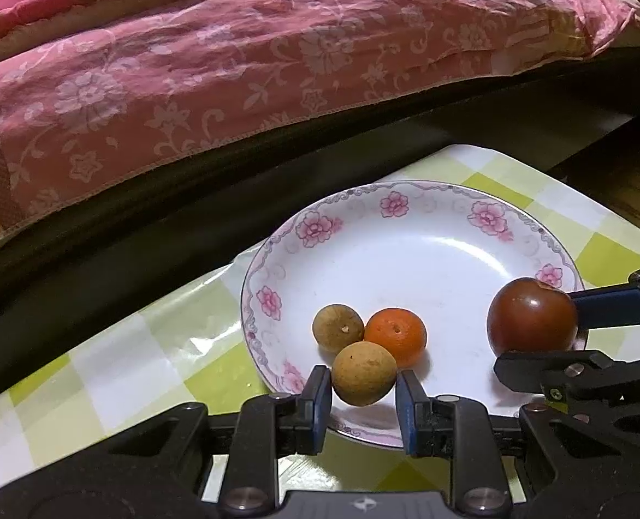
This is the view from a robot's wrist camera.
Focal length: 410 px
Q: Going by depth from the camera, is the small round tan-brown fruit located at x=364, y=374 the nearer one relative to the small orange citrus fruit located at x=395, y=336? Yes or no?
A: yes
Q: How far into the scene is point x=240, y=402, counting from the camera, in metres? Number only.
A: 0.199
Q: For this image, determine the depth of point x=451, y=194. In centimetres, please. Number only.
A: 25.6
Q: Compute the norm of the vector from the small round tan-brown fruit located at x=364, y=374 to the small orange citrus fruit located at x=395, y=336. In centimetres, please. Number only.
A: 4.2
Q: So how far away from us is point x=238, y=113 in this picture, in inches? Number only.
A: 9.7
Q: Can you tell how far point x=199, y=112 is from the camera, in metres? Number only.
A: 0.232
